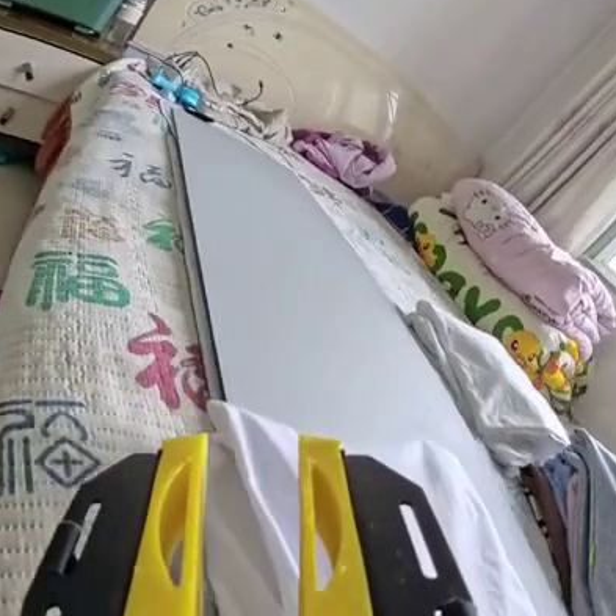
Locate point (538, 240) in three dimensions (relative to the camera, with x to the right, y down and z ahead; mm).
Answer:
(1090, -365, 1989)

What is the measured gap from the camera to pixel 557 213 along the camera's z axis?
2.612m

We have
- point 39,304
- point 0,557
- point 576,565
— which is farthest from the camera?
point 576,565

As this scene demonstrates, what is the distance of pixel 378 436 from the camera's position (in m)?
0.530

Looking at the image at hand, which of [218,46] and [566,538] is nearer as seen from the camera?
[566,538]

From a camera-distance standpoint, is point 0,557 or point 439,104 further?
point 439,104

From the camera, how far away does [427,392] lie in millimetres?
792

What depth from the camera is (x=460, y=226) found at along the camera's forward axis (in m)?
2.363

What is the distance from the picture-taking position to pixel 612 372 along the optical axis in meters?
2.151

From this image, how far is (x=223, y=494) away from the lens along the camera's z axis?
30.0 cm

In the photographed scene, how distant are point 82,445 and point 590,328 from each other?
2.203 metres

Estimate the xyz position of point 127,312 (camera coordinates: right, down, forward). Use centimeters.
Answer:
(-19.2, -0.1, 45.1)

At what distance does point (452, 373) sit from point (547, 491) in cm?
32.9

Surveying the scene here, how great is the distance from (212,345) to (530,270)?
5.989 feet

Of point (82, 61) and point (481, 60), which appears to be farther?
point (481, 60)

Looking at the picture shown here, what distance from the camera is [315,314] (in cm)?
72.7

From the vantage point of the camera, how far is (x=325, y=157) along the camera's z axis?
8.183 feet

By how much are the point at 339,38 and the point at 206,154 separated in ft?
5.923

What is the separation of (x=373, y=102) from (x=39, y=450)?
9.633 feet

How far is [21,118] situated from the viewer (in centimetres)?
157.3

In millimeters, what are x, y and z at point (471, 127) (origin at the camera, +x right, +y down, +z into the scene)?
(1221, -1392, 3165)

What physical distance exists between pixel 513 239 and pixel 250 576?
83.10 inches

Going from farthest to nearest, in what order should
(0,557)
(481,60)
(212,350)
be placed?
(481,60) → (212,350) → (0,557)
